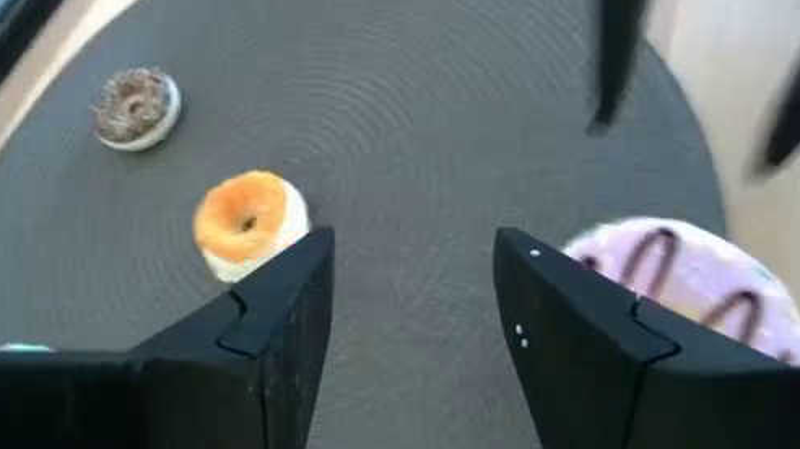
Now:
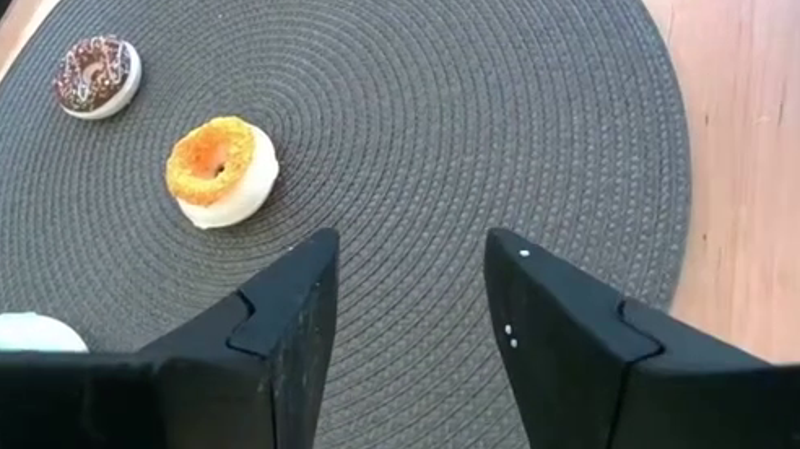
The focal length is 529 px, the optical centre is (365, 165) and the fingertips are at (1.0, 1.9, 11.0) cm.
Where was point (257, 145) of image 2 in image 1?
[289, 206]
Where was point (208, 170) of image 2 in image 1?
[238, 224]
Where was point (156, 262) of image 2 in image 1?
[175, 308]
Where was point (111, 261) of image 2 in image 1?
[129, 299]
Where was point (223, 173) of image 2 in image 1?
[253, 231]
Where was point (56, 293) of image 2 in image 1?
[70, 325]
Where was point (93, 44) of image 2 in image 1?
[136, 76]
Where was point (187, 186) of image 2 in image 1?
[215, 238]
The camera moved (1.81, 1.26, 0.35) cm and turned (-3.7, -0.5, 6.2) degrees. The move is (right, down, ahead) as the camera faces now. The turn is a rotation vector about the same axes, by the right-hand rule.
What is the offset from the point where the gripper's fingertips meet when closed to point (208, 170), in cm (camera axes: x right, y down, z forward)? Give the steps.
Match in image 1: (238, 224)
Lens distortion: small
Without the rotation = (238, 224) rotated by (3.7, 0.5, -6.2) degrees = (249, 203)
Shift in x = 249 − 208 = 41 px
Pixels from centre = 249 − 365 = -116 px
Depth = (focal length × move right − pixels from centre × move ahead) / shift = (529 × 1.81 − (-116) × 0.35) / 41 = (957.49 − (-40.6)) / 41 = 998.09 / 41 = 24.3 cm
Right of the camera = (x − centre x) × depth / focal length = (208 − 365) × 24.3 / 529 = -7.2 cm
Down from the camera = (y − centre y) × depth / focal length = (170 − 165) × 24.3 / 529 = 0.2 cm
Offset = (right, down, depth) − fingertips = (-7.2, 0.2, 24.3) − (1.0, 1.9, 11.0) = (-8.2, -1.7, 13.3) cm
If I closed now, would that point be between the fingertips? no
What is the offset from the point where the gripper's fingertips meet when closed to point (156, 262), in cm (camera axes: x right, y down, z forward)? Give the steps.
Match in image 1: (175, 308)
Lens distortion: small
Without the rotation = (175, 308) rotated by (3.7, 0.5, -6.2) degrees = (198, 291)
Shift in x = 198 − 156 = 42 px
Pixels from centre = 198 − 365 = -167 px
Depth = (focal length × move right − pixels from centre × move ahead) / shift = (529 × 1.81 − (-167) × 0.35) / 42 = (957.49 − (-58.45)) / 42 = 1015.94 / 42 = 24.2 cm
Right of the camera = (x − centre x) × depth / focal length = (156 − 365) × 24.2 / 529 = -9.6 cm
Down from the camera = (y − centre y) × depth / focal length = (262 − 165) × 24.2 / 529 = 4.4 cm
Offset = (right, down, depth) − fingertips = (-9.6, 4.4, 24.2) − (1.0, 1.9, 11.0) = (-10.6, 2.5, 13.2) cm
If I closed now, would that point be between the fingertips? no
